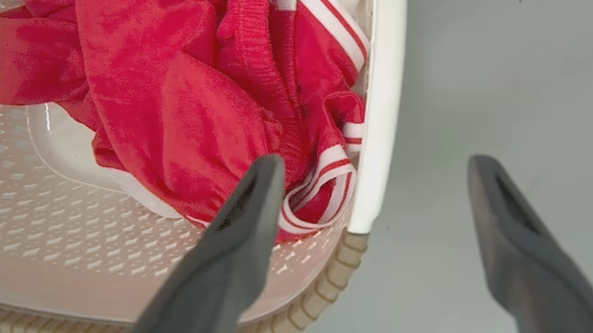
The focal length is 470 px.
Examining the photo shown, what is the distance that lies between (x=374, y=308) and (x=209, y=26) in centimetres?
23.2

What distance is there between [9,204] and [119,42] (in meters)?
0.133

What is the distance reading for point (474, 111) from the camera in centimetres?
31.4

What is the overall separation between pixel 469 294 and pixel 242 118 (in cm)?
20.9

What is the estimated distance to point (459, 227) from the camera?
32.9 cm

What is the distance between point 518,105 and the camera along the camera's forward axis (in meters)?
0.306

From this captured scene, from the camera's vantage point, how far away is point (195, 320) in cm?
8.1

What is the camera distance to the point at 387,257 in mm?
347

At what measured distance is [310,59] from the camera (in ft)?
0.940

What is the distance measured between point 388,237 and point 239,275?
266mm

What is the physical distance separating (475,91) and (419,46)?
0.167 ft

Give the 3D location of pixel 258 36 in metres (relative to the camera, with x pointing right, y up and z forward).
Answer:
(-0.022, 0.078, 0.281)

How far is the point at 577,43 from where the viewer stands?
289 mm

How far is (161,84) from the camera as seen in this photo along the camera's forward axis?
0.292 metres

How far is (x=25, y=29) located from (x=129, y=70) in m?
0.092

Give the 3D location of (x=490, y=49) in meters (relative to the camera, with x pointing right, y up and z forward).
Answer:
(0.133, 0.081, 0.306)

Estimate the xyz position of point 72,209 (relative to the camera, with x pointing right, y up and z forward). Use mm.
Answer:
(-151, -28, 345)

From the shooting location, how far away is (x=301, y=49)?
29.0 cm
